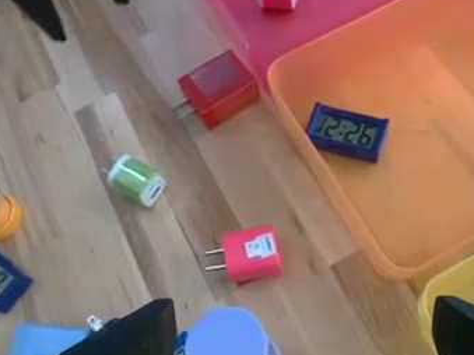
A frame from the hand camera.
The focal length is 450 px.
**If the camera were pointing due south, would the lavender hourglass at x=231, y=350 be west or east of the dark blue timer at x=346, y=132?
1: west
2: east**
2

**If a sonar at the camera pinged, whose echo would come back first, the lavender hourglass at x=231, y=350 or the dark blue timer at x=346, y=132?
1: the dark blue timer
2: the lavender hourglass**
2

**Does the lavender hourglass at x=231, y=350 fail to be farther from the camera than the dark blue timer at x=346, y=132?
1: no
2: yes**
2

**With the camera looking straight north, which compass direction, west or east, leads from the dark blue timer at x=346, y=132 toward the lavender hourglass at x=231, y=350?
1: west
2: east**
1

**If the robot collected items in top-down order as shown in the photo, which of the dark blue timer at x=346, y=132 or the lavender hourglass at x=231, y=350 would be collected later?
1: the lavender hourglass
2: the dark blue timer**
1

